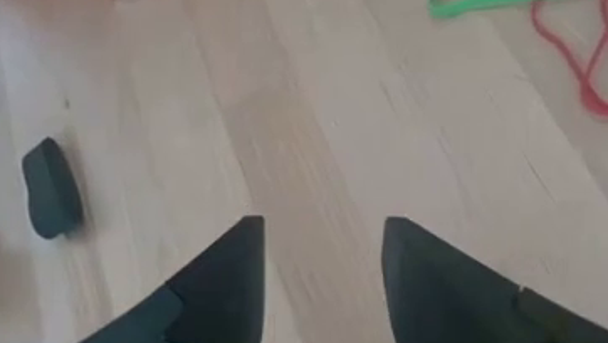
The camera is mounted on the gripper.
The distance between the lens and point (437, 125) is 10 in.
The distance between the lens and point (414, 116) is 10 in.
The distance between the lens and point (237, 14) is 12 in.
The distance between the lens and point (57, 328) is 12 in.
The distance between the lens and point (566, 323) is 3 in.
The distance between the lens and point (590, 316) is 9 in.
